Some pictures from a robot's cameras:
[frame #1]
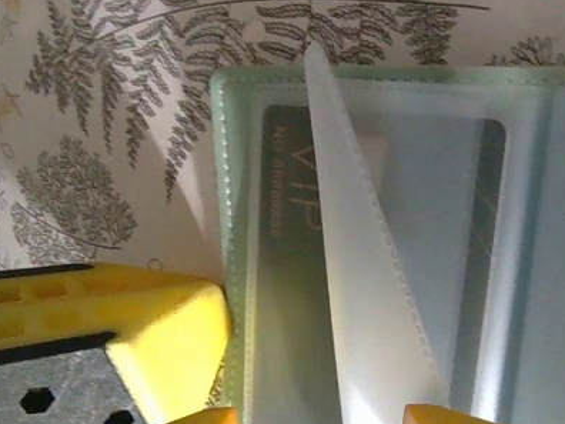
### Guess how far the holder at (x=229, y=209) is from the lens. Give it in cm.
14.4

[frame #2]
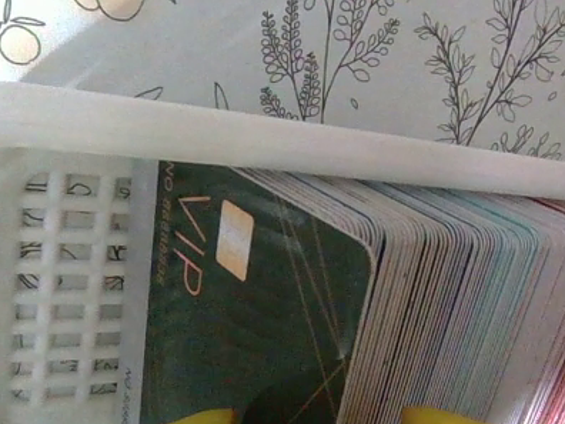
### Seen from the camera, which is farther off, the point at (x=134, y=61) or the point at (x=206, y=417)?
point at (x=134, y=61)

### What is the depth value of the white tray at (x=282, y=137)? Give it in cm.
8.5

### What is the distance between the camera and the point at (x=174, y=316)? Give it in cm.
11.8

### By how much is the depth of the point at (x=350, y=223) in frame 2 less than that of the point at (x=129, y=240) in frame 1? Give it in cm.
9.7

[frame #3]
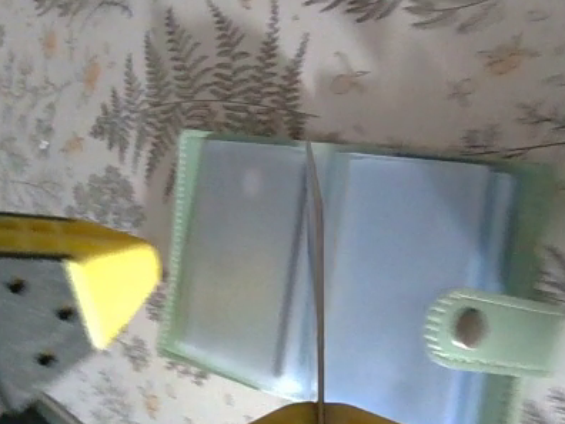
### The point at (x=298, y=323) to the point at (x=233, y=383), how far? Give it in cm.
5.1

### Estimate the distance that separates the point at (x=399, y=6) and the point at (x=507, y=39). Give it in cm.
4.5

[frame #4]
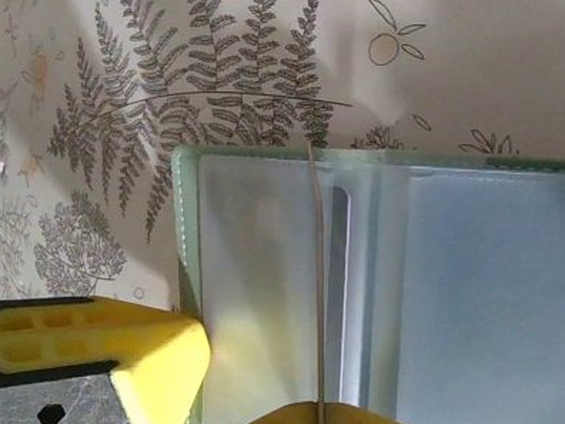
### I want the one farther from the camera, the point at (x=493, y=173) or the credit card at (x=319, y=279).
credit card at (x=319, y=279)

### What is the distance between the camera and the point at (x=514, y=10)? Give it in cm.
11.5

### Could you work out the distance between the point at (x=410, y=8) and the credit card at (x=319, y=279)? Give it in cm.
7.0

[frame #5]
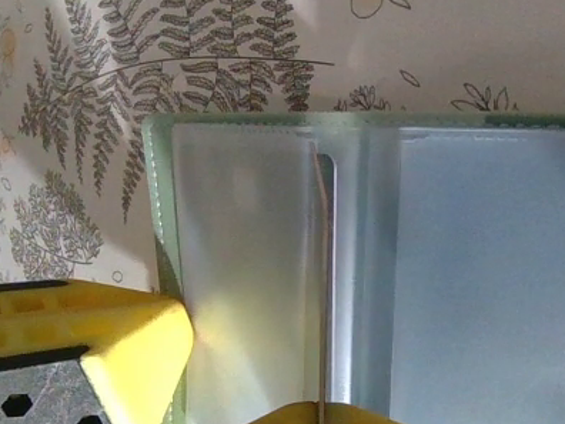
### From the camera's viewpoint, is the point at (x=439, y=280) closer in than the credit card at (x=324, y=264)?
Yes.

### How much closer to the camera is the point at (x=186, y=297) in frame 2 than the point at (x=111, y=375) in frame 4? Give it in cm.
2.6

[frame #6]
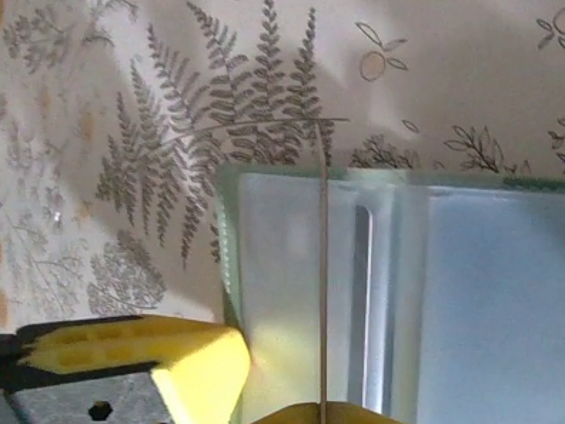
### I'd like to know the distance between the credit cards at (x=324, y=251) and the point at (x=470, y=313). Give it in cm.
5.0

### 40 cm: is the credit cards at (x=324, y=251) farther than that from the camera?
No.

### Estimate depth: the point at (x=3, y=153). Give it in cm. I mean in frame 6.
38.0

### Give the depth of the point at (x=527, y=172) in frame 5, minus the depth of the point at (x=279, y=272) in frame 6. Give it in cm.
-8.6

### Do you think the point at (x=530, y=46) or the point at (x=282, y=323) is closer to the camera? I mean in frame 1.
point at (x=530, y=46)

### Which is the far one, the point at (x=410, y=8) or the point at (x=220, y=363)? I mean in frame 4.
point at (x=220, y=363)

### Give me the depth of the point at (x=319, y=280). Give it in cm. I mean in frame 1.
12.4

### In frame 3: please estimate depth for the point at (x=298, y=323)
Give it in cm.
22.0

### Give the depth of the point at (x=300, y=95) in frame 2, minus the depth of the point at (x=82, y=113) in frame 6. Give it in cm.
-16.0

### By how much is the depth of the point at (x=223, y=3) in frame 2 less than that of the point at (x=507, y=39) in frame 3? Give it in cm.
6.8

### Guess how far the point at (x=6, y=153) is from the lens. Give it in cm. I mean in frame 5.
25.3

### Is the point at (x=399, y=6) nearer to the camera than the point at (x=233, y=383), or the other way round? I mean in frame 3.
point at (x=399, y=6)

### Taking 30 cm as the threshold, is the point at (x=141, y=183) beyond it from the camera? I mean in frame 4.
No.

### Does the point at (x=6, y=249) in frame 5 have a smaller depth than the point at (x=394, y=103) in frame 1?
No.

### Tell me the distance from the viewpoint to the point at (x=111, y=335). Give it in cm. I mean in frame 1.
11.6

